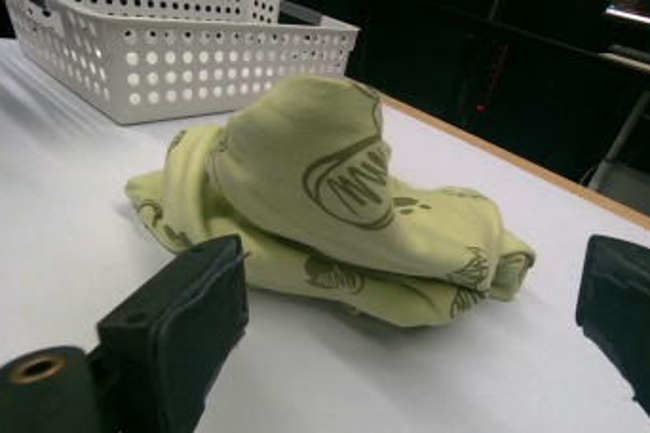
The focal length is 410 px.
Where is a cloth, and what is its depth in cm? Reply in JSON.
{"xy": [362, 242], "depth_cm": 15.2}
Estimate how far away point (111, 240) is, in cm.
22.0
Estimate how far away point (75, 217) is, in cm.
22.8
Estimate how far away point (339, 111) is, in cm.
11.9
